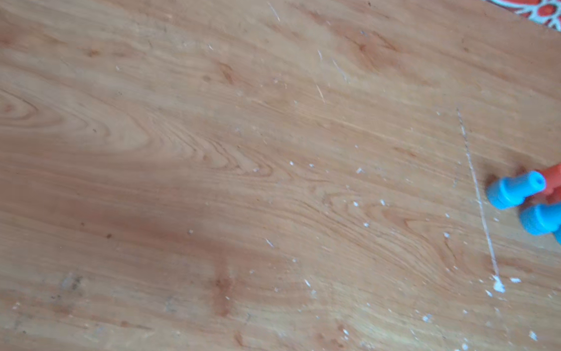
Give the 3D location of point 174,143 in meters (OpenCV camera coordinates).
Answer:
(-0.085, -0.024, 0.260)

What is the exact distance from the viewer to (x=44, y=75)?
24.2cm

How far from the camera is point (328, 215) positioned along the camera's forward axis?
0.283 metres

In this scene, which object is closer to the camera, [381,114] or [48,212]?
[48,212]

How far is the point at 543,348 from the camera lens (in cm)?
30.5

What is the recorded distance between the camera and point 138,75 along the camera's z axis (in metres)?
0.273

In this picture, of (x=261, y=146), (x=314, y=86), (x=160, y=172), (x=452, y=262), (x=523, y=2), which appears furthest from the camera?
(x=523, y=2)

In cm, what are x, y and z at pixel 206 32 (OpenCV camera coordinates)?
(-7.2, -12.5, 31.8)

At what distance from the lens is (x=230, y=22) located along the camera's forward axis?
0.335m

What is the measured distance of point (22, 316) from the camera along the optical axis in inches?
6.91

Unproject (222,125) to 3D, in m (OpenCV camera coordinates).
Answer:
(-0.050, -0.039, 0.282)

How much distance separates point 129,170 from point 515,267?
1.121 feet

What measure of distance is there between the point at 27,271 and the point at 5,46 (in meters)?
0.173

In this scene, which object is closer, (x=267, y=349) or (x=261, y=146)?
(x=267, y=349)

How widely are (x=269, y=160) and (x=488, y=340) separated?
220 millimetres

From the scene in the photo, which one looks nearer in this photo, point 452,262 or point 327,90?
point 452,262

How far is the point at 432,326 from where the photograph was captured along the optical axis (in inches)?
10.87

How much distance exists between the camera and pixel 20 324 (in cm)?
17.4

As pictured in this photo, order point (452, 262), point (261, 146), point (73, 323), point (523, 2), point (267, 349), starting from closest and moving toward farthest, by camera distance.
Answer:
point (73, 323) < point (267, 349) < point (261, 146) < point (452, 262) < point (523, 2)

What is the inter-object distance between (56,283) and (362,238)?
22.9cm

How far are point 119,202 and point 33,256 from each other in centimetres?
6.3

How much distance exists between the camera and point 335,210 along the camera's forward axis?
0.946 ft

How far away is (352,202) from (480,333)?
0.138 metres
